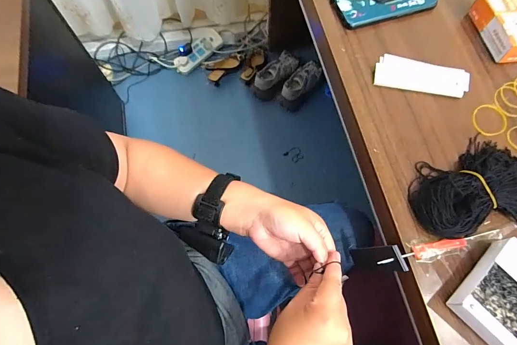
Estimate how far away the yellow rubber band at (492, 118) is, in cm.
40.5
